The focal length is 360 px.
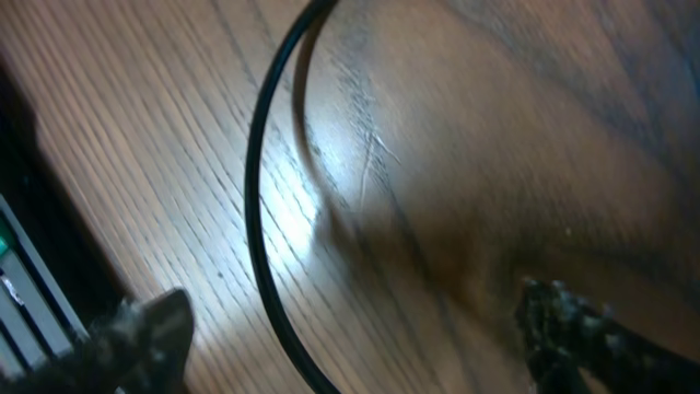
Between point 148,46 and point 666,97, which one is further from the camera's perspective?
point 148,46

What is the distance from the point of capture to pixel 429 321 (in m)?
0.122

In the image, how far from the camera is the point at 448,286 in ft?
0.387

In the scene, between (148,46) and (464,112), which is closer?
(464,112)

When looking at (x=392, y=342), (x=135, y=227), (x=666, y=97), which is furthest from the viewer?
(x=135, y=227)

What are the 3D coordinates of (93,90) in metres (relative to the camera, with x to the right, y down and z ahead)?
(-0.107, -0.044, 0.149)

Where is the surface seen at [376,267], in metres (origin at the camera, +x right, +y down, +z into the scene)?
(0.010, 0.025, 0.124)

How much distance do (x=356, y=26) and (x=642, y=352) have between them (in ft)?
0.356

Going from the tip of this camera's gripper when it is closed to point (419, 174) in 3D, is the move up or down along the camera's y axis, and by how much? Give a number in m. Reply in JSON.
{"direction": "up", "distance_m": 0.042}

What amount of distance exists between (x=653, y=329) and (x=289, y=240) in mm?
117

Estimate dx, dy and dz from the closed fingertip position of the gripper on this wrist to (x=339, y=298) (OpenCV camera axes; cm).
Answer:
(-0.2, 0.3, 3.5)

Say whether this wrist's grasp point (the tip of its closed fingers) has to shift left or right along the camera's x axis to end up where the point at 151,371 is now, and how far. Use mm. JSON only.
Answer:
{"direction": "left", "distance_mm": 46}

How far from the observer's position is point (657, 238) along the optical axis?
99 mm

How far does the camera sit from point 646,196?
9.8cm

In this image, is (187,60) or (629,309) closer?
(629,309)

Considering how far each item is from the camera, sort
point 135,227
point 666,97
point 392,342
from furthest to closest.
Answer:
point 135,227 > point 392,342 > point 666,97

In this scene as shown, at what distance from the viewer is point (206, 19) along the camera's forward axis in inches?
5.05

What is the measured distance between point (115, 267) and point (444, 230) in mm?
146

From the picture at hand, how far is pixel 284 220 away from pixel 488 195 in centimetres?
7.1

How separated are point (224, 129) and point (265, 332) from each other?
8.1 cm

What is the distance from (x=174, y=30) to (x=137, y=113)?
3.7 cm

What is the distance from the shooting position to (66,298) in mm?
147

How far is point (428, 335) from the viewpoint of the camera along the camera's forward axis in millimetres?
123

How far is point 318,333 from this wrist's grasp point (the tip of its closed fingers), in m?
0.045

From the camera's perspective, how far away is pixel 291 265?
13.4cm

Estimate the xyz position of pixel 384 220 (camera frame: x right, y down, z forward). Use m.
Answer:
(0.013, 0.009, 0.121)

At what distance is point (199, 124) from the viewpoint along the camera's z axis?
0.446 ft
